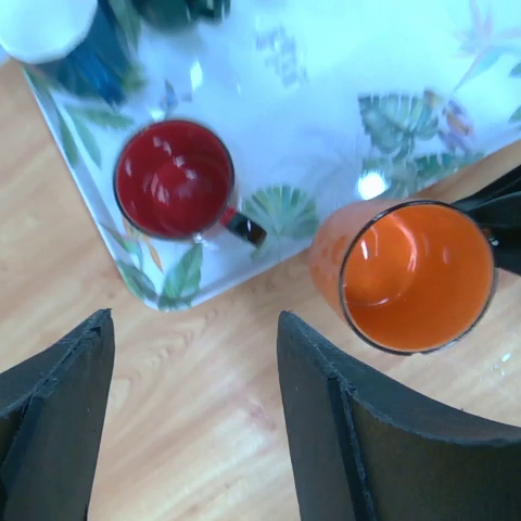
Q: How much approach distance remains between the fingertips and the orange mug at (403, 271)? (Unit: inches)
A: approx. 4.7 inches
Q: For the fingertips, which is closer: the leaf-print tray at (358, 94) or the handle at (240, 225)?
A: the handle
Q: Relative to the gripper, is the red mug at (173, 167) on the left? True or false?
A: true
